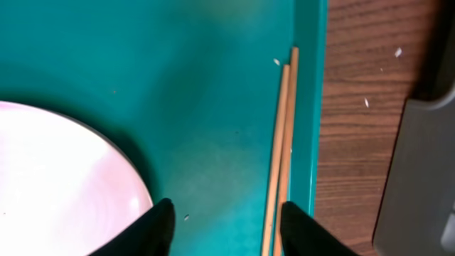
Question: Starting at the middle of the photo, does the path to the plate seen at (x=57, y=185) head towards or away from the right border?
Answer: Away from

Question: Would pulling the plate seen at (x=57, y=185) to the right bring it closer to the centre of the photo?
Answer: Yes

